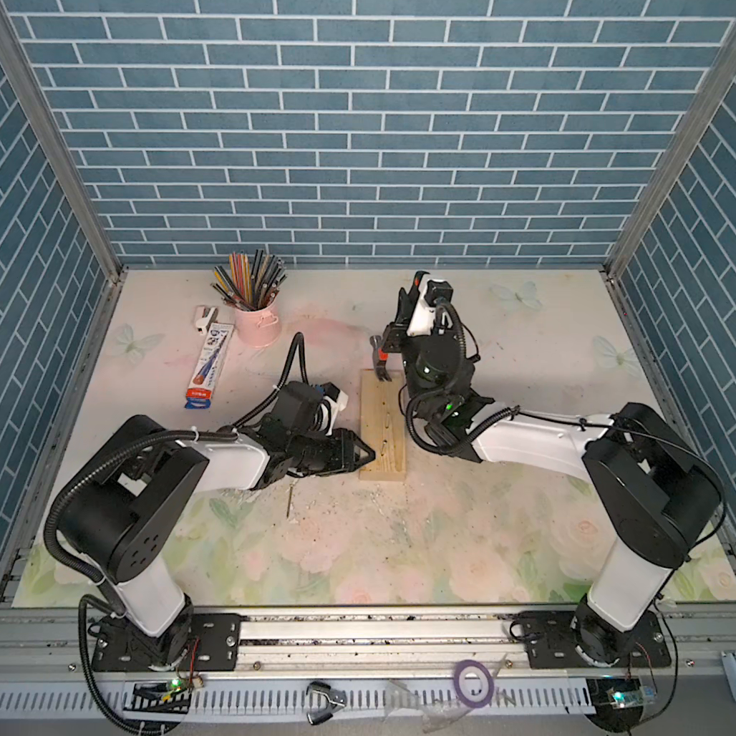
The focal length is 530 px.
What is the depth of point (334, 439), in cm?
83.2
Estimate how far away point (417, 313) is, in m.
0.747
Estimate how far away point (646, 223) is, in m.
1.162
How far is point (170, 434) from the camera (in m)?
0.540
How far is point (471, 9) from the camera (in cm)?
83.9
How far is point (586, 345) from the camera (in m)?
1.110
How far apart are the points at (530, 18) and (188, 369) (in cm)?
87.3
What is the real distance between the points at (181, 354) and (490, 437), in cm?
67.9
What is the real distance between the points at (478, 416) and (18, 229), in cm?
82.8
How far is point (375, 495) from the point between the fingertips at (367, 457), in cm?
6.2
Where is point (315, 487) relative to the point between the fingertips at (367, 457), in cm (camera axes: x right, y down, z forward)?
-9.0, 5.3, 0.3
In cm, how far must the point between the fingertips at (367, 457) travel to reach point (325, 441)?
11.6
